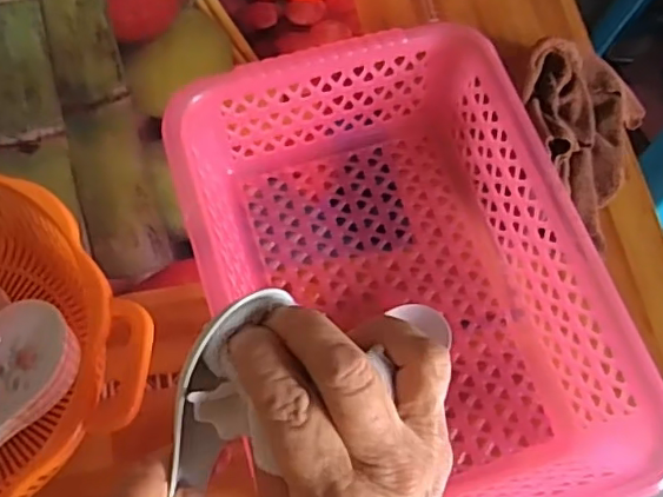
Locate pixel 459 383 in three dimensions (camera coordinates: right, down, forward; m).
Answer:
(0.081, 0.085, 0.418)

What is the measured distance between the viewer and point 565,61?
1.516ft

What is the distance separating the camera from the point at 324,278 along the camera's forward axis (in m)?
0.446

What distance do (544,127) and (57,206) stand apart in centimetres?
30.4

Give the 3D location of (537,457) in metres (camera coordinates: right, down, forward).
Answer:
(0.124, 0.126, 0.397)

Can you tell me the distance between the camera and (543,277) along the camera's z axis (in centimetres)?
41.0

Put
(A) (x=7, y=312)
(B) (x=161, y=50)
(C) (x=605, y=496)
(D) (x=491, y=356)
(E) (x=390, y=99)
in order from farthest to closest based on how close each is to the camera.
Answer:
(B) (x=161, y=50), (E) (x=390, y=99), (D) (x=491, y=356), (A) (x=7, y=312), (C) (x=605, y=496)

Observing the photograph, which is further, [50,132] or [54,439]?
[50,132]

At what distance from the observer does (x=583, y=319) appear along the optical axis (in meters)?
0.382

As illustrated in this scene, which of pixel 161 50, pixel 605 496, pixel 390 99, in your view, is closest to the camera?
pixel 605 496

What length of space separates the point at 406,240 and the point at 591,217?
12.7cm

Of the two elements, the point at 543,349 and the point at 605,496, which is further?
the point at 543,349

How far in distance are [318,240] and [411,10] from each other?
220 mm

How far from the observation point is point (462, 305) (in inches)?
17.29

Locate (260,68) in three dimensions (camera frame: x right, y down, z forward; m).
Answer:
(-0.044, -0.113, 0.420)

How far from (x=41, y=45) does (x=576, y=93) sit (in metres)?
0.403

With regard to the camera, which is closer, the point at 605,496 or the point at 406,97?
the point at 605,496

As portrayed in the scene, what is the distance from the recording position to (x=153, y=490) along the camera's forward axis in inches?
9.34

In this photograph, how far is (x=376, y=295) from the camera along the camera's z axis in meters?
0.441

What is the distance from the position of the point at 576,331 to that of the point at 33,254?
0.349 m

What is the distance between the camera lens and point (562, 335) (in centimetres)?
40.3

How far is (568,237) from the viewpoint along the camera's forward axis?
383mm

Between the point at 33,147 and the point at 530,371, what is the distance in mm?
382
